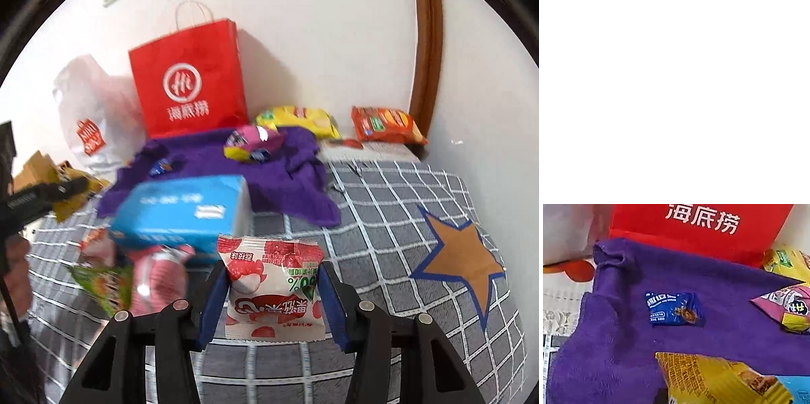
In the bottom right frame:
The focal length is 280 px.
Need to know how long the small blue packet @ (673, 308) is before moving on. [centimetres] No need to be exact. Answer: About 6 centimeters
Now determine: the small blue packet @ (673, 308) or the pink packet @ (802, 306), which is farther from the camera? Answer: The pink packet
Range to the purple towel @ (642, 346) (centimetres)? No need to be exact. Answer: About 25 centimeters
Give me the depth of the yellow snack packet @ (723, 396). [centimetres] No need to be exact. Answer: About 10 centimeters
